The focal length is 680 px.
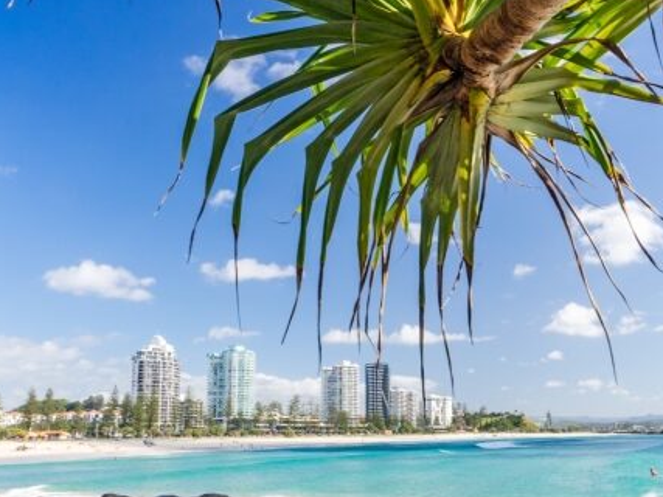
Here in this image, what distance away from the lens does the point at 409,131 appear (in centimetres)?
157

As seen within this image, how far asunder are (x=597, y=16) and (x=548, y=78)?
0.28 m

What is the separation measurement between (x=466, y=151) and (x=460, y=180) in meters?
0.09

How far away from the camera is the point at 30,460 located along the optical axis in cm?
5109

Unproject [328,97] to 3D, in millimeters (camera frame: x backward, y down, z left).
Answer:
(-1478, -310, -11)

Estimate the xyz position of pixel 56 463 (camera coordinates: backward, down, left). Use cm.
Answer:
(-4671, 1439, 1748)

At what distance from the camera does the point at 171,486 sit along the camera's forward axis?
27345mm

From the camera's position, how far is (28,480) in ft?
109

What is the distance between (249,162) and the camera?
5.28 feet

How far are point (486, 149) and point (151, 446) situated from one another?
74.9 meters

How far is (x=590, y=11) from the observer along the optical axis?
1.49 m

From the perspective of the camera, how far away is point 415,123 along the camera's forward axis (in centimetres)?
151

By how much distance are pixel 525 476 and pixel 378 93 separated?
95.8 ft

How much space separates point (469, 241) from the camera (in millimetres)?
1553

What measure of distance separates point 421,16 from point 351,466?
3850cm

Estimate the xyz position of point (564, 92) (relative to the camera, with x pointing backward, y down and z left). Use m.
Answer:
(-1.72, -0.40, -0.61)

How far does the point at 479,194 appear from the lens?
160 cm

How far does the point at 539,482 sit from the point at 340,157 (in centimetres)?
2623
